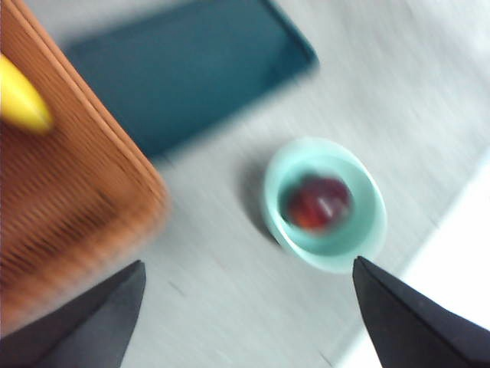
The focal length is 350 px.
Which image half, right or left, should the arm drop a lid in so it shares a side with the part of the basket at 84,195? Format: JSON
Answer:
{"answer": "left"}
If someone blew on the banana from the side facing the middle of the photo, which way would it drift in the image, right or left? Format: JSON
Answer:
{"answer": "left"}
Swiping the banana toward the gripper: right or left, from the camera's view? Format: JSON
Answer:
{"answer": "right"}
If the photo were mistakenly rotated 180 degrees and then flipped left-to-right, which side of centre would the basket at 84,195 be on, right or left? Format: JSON
Answer:
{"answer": "left"}
